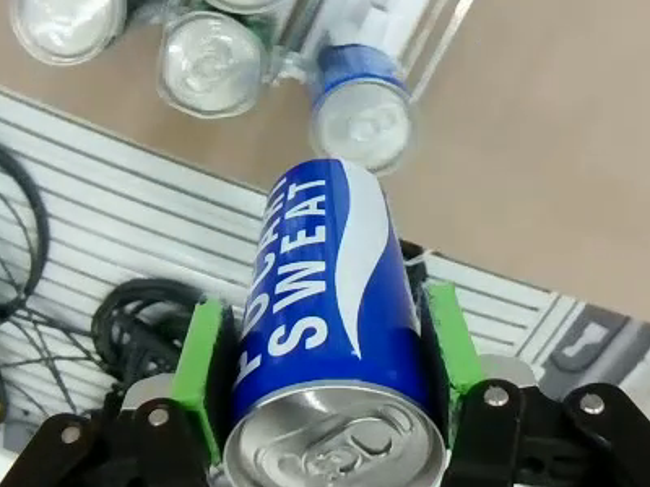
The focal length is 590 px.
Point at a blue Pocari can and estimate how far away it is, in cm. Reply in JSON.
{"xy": [335, 440], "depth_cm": 11.2}
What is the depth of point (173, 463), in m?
0.08
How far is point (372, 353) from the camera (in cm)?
12.0
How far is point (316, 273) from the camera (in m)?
0.14
